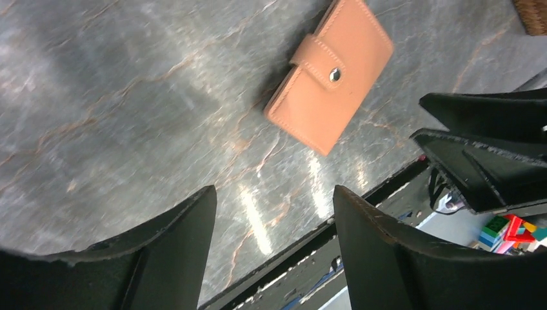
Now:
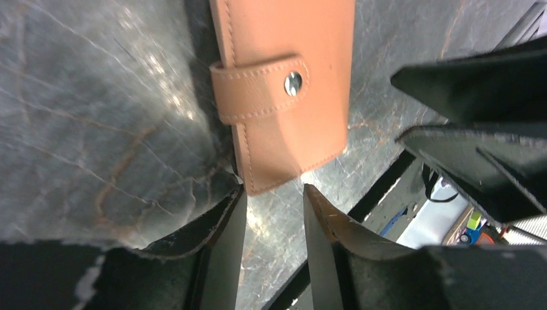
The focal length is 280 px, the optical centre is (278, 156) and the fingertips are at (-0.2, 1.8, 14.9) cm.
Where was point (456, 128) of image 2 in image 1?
[450, 134]
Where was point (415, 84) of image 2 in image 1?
[434, 106]
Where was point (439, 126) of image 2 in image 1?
[439, 131]
